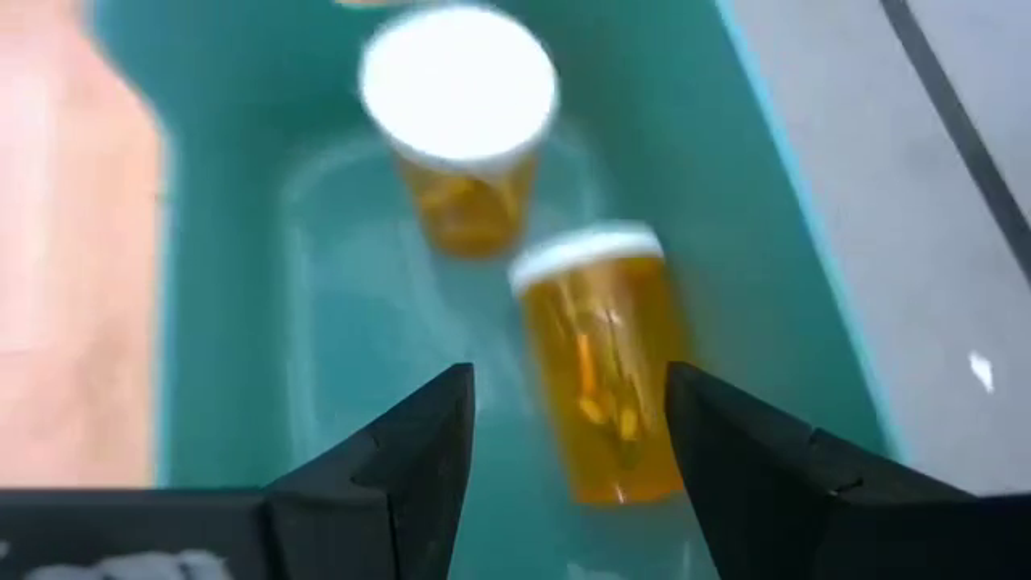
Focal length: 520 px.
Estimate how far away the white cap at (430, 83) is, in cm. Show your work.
Real size ≈ 4.7 cm
Edges: (359, 75), (557, 98)
Size in the image = √((557 - 359)² + (98 - 75)²) = 199 px
Distance = focal length × real size / size in the image = 520 × 4.7 / 199 = 12.3 cm
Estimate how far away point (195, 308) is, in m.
0.13
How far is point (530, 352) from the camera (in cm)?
17.0
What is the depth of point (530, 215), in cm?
18.4
